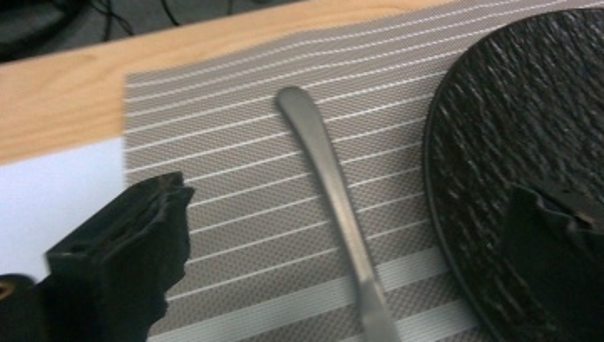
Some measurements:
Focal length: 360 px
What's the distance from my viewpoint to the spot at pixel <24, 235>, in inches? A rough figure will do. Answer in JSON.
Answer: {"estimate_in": 6}
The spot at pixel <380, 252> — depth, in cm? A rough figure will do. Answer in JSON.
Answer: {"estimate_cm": 15}
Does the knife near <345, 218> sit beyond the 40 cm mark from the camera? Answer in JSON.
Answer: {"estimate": false}
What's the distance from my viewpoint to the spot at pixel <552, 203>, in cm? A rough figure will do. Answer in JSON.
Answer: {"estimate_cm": 8}
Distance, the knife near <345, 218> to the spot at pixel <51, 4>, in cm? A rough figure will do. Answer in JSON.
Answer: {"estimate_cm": 142}
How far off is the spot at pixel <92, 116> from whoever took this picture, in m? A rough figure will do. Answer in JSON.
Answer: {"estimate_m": 0.22}
